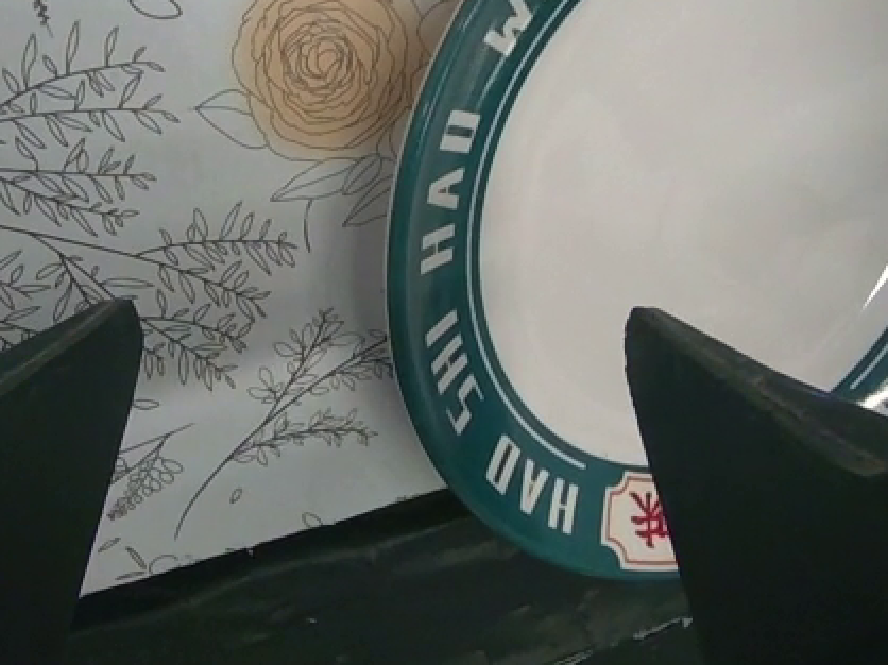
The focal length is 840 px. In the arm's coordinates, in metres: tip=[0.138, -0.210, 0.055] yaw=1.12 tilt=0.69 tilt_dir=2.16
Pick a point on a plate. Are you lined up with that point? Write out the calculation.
Plate: pixel (750, 90)
Spot straight below the gripper: (312, 259)
Error right in the picture ≈ 0.113 m
Error up in the picture ≈ 0.033 m
Picture right, in the arm's axes = (cos(yaw), sin(yaw)) = (cos(1.12), sin(1.12)) = (0.436, 0.900)
Picture up, in the arm's axes = (-sin(yaw), cos(yaw)) = (-0.900, 0.436)
Move = error right × picture right + error up × picture up = 0.113 × (0.436, 0.900) + 0.033 × (-0.900, 0.436) = (0.020, 0.116) m
Target = tip + move = (0.138, -0.210) + (0.020, 0.116) = (0.158, -0.094) m
Length of the move = √(0.020² + 0.116²) = 0.118 m
Lined up (within 0.02 m)? 0.118 ≥ 0.02, so no
